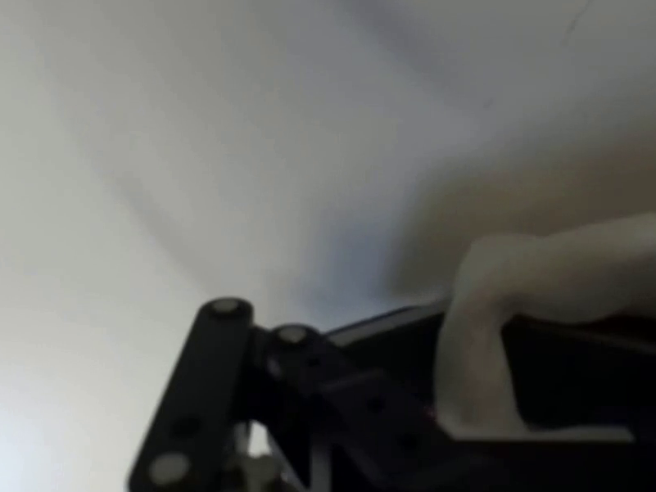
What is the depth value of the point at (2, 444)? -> 0.196m
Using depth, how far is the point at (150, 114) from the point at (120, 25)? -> 0.027m
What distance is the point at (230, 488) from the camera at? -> 0.088m
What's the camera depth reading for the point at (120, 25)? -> 0.174m
